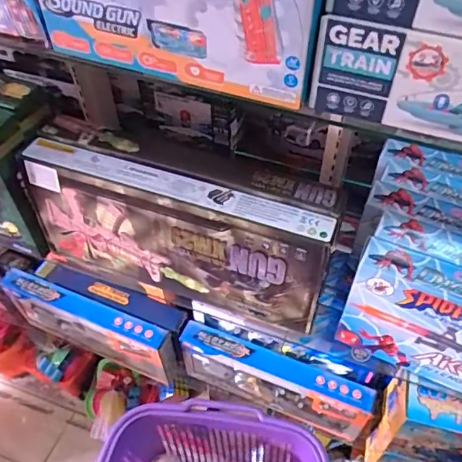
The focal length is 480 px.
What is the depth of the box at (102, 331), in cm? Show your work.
Endpoints: (3, 276), (177, 354)
Actual size ≈ 39.6 cm
Apparent size = √((177 - 3)² + (354 - 276)²) = 191 px
Distance = focal length × actual size / apparent size = 480 × 39.6 / 191 = 99.5 cm
